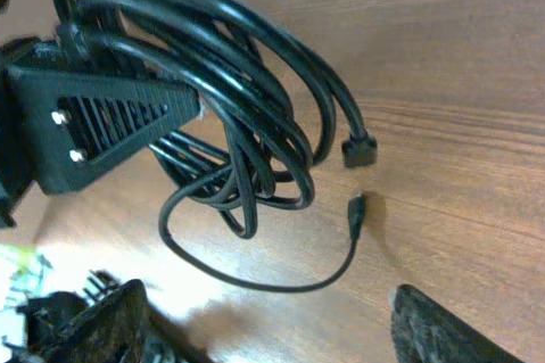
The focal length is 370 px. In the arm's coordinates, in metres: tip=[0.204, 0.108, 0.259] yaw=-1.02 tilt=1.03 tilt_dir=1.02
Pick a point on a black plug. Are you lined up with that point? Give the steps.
Black plug: pixel (356, 206)
Going straight down, the gripper lands at: (478, 327)
Error right in the image ≈ -0.092 m
Error up in the image ≈ 0.119 m
Image right, in the arm's axes = (cos(yaw), sin(yaw)) = (cos(-1.02), sin(-1.02)) = (0.523, -0.852)
Image up, in the arm's axes = (-sin(yaw), cos(yaw)) = (0.852, 0.523)
Move = error right × image right + error up × image up = -0.092 × (0.523, -0.852) + 0.119 × (0.852, 0.523) = (0.053, 0.141) m
New position = tip + move = (0.204, 0.108) + (0.053, 0.141) = (0.257, 0.249) m
Distance to move = √(0.053² + 0.141²) = 0.151 m
Lined up (within 0.02 m)? 0.151 ≥ 0.02, so no
